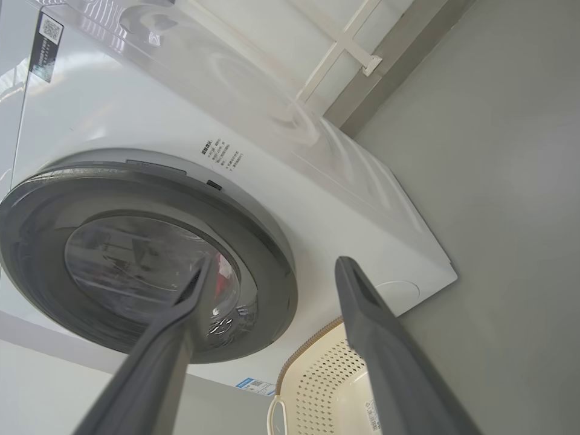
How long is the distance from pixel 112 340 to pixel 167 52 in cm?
52.8

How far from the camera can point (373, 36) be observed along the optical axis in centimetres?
107.3

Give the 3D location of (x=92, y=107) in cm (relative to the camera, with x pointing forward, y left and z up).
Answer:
(32.0, 23.0, 12.9)

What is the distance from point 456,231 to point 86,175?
634 mm

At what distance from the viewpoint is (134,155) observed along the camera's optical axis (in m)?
0.35

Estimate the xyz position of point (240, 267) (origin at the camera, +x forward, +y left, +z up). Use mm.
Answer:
(435, 74, -74)

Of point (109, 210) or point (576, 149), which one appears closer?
point (109, 210)

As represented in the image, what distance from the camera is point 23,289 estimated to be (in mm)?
442

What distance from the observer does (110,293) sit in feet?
1.75

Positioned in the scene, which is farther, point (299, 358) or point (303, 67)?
point (303, 67)

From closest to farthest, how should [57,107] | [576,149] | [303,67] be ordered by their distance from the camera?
[57,107] → [576,149] → [303,67]

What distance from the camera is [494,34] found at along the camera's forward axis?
76.7cm

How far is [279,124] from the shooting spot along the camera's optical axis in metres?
0.47

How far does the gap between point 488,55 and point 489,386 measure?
2.481ft

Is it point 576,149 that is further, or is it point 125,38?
point 576,149

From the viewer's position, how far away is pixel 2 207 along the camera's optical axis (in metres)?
0.35

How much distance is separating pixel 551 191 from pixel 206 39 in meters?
0.67

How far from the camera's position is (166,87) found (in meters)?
0.32

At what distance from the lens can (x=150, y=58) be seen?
0.34 metres

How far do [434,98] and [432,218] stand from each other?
40.2 cm

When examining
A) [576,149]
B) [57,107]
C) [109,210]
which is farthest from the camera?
[576,149]

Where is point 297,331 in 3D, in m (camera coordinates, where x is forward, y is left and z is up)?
(0.582, -0.013, -0.223)

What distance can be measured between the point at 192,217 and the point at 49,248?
0.24 meters
